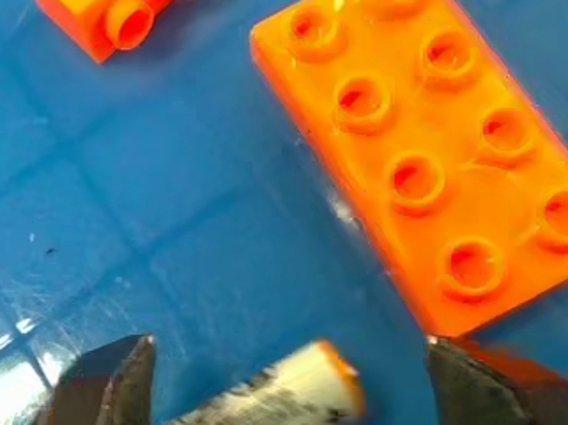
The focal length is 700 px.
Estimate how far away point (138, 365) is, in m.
0.093
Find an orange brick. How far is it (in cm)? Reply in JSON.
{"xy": [482, 213], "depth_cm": 10.9}
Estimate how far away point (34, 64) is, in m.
0.147
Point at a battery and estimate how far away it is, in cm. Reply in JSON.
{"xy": [299, 401], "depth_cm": 10.6}
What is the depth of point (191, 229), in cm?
13.1
